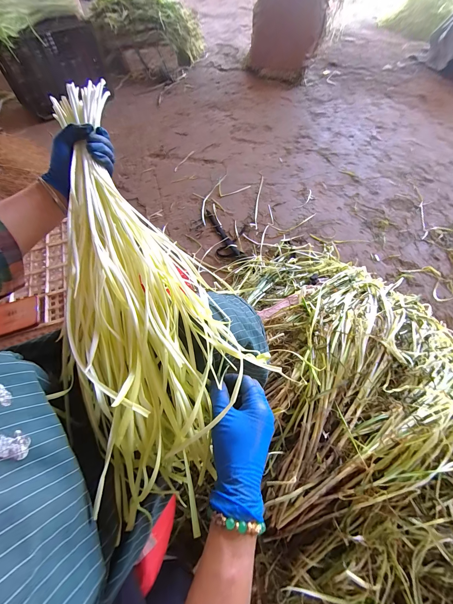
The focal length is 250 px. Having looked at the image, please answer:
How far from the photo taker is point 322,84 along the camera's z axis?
159.3cm

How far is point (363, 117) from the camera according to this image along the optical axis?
4.604ft

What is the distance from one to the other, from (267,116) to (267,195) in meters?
0.66

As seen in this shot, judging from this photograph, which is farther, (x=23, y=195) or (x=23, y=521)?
(x=23, y=195)

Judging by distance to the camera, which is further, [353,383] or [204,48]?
[204,48]

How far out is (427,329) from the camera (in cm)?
60.2

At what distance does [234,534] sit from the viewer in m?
0.21

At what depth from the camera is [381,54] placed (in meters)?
1.76

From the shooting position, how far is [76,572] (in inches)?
8.09

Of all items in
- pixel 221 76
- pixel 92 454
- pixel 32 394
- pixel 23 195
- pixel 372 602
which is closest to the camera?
pixel 32 394

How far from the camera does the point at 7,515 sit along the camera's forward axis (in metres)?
0.17

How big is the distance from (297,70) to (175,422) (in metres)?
2.22

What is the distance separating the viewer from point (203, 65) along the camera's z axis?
1703 millimetres

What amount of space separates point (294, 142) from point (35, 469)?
155.3 cm

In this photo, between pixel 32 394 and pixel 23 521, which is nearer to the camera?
pixel 23 521

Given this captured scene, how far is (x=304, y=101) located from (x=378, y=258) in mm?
1203

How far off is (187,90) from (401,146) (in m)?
1.27

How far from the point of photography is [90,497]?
0.25 meters

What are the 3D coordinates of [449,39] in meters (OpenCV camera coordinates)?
(1.425, -1.673, 1.573)

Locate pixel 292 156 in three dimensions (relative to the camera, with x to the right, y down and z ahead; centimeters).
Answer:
(33.3, -73.4, 124.0)

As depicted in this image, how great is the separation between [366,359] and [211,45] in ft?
8.42

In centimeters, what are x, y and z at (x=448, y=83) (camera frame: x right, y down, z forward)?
(139.5, -137.3, 154.9)

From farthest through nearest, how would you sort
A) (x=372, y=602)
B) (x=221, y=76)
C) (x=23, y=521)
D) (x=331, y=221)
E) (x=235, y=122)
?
(x=221, y=76) > (x=235, y=122) > (x=331, y=221) > (x=372, y=602) > (x=23, y=521)
